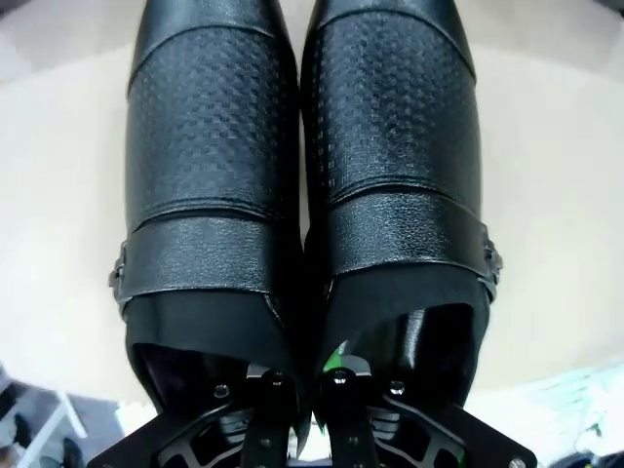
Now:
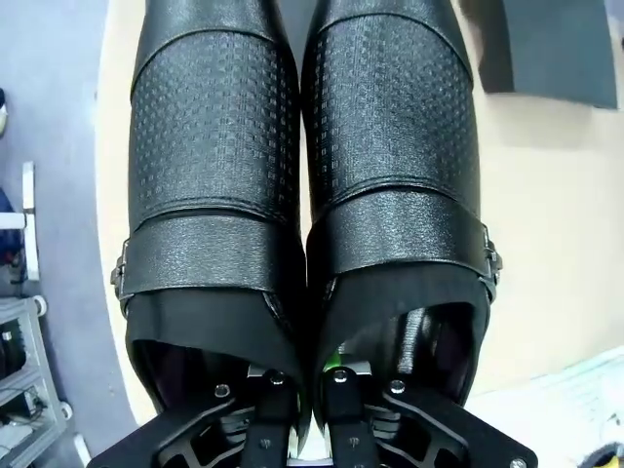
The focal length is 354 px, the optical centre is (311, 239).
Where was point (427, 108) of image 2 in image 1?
moved
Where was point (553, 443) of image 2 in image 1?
hidden
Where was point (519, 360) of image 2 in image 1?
hidden
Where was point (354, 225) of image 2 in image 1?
moved
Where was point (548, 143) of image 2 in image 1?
[541, 50]
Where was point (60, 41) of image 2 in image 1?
out of view
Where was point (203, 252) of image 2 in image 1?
moved
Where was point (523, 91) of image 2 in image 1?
out of view
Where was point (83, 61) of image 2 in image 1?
out of view
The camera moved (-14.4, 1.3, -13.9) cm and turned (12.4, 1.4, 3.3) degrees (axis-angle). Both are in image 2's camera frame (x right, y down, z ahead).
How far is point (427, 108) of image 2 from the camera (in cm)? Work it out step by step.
Same point in image 1: it moved, so can't triangulate
Depth by eye: about 11.2 cm
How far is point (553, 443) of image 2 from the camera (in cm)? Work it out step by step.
Same point in image 1: hidden, so can't triangulate
Depth by eye: about 39.3 cm
